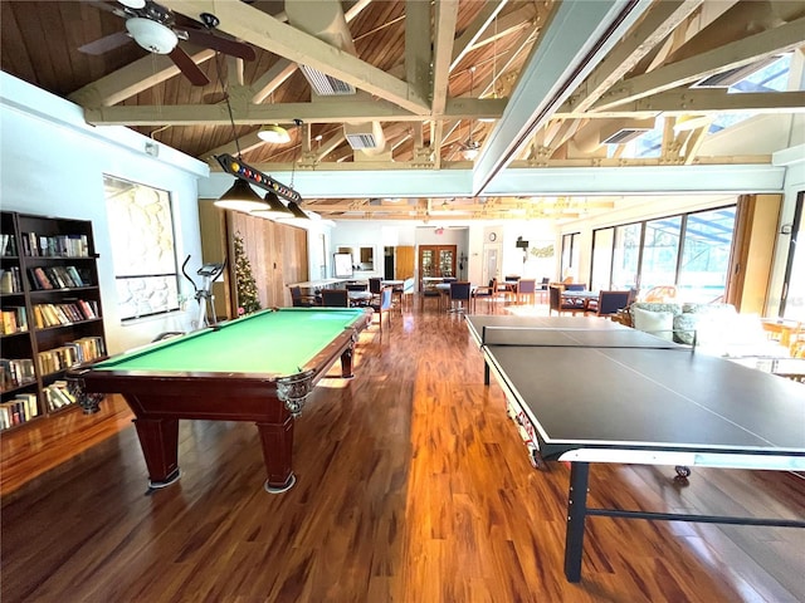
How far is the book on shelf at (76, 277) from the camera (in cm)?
310.4
